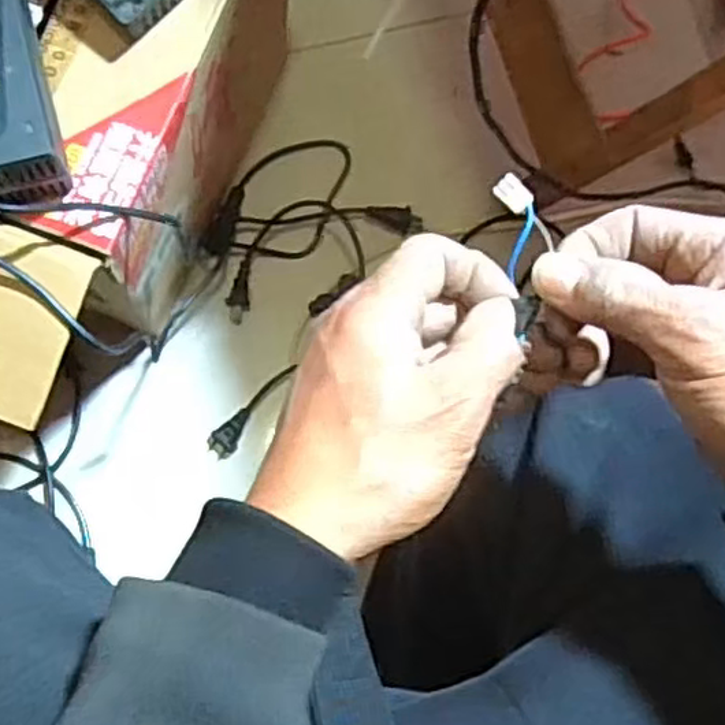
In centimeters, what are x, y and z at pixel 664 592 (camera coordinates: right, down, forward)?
(14.4, 11.1, 43.3)

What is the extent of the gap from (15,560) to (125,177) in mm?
288

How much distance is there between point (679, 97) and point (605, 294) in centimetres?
44.5

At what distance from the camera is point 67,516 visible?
0.79m

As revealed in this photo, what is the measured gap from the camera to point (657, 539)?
442 millimetres

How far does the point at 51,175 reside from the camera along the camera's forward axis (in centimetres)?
51.5

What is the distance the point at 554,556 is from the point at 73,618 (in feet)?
0.84

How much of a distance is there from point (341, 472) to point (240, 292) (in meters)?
0.54

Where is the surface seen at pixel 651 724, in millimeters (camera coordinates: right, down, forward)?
(123, 156, 384)

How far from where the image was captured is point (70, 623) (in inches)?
13.10

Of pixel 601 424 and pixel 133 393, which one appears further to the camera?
pixel 133 393

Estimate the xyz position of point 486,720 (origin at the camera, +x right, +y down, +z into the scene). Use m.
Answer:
(0.052, 0.153, 0.376)

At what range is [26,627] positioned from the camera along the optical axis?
319 mm

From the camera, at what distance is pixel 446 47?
2.889ft

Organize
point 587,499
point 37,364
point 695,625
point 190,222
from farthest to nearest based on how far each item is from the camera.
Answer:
point 190,222 > point 37,364 > point 587,499 > point 695,625

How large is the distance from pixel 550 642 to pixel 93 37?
0.47 m

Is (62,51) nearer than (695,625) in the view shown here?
No

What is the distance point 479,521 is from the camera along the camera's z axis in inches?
20.11

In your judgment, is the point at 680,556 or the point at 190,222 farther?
the point at 190,222

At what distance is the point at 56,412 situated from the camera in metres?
0.79

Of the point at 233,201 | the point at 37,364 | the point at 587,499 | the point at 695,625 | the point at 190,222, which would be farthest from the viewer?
the point at 233,201

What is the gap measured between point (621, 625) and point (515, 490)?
9.3 cm

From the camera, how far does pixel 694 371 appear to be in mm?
299
